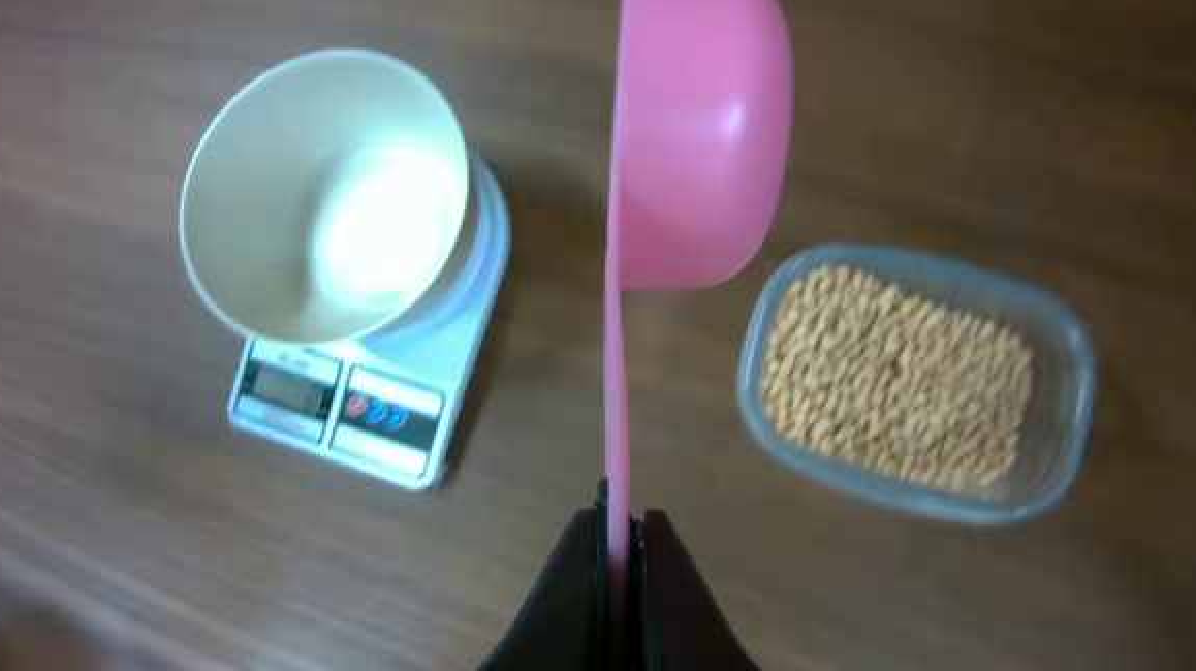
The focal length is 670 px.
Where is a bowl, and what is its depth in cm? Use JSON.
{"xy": [945, 279], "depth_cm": 33.2}
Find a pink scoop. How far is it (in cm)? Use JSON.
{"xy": [701, 137], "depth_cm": 10.1}
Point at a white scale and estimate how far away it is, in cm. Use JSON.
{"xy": [356, 401], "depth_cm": 41.8}
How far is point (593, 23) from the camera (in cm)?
47.1
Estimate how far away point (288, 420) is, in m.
0.42
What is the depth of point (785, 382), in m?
0.34
